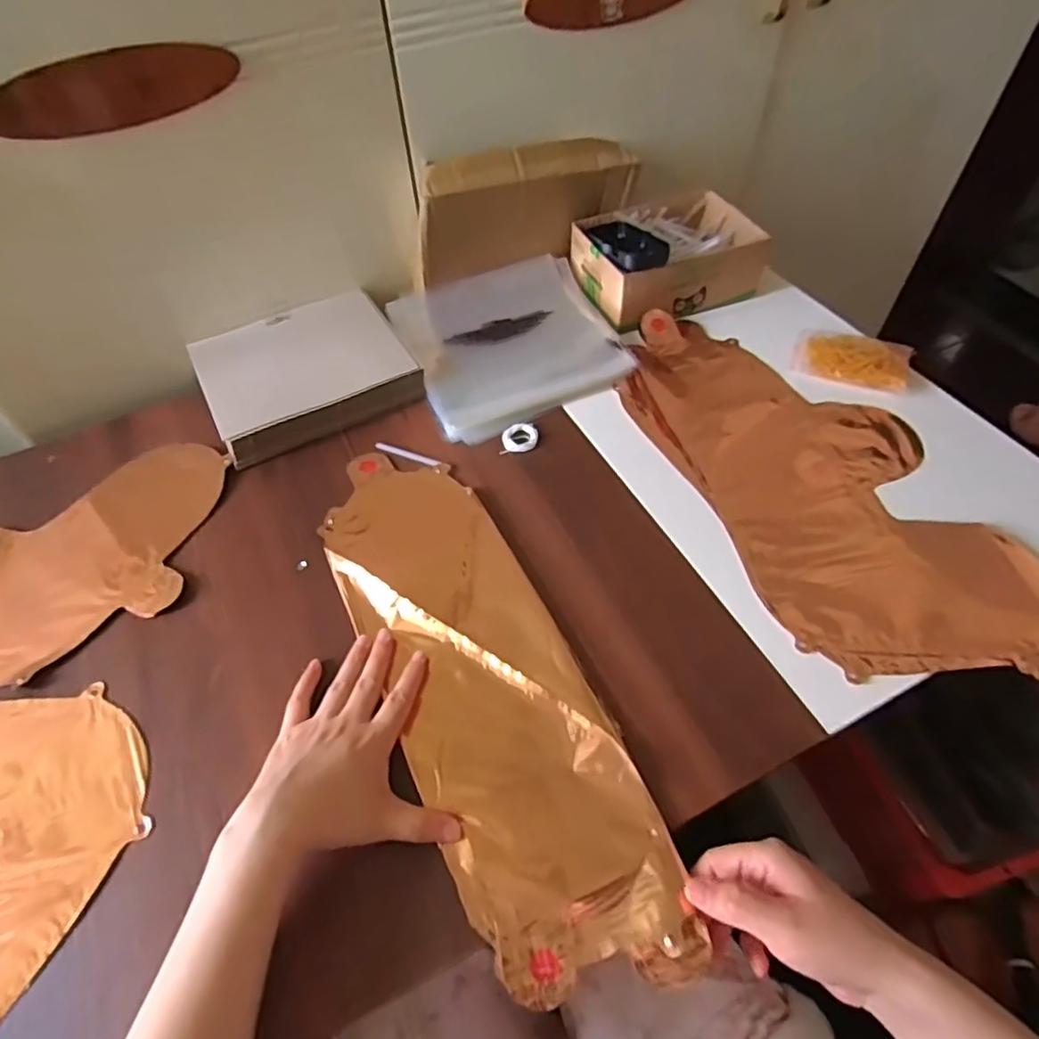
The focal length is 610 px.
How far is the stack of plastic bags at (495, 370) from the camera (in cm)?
65.5
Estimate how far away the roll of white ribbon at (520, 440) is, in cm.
58.2
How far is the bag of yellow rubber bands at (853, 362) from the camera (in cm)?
61.8
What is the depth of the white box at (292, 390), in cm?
62.7
